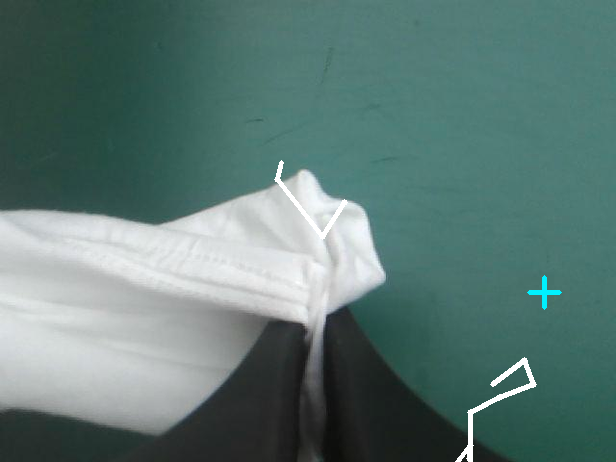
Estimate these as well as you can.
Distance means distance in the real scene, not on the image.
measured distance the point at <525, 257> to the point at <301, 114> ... 4 inches
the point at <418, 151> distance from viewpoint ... 7 inches
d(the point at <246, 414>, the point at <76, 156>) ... 6 inches
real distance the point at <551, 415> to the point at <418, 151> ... 4 inches
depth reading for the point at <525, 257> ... 7 inches
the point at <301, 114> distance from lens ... 7 inches
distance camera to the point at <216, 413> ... 3 inches
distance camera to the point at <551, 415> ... 7 inches
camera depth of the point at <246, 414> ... 3 inches
